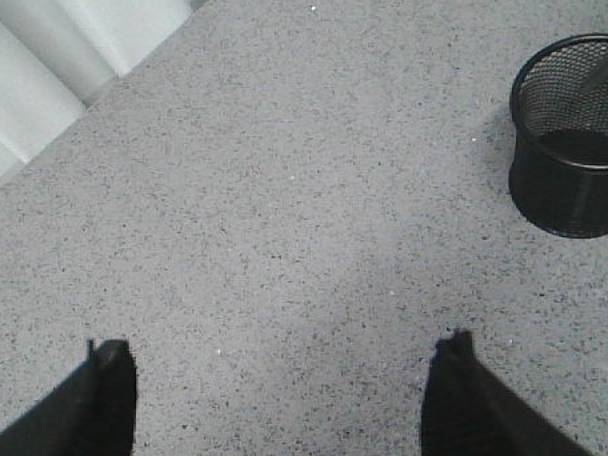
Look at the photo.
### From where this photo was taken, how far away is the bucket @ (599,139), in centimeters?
43.2 centimeters

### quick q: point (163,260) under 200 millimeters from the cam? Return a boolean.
False

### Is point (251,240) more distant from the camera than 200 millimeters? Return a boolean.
True

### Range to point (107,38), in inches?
20.8 inches

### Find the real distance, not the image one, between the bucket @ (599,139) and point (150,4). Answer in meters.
0.365 meters

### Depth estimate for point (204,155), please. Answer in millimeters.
517 millimeters

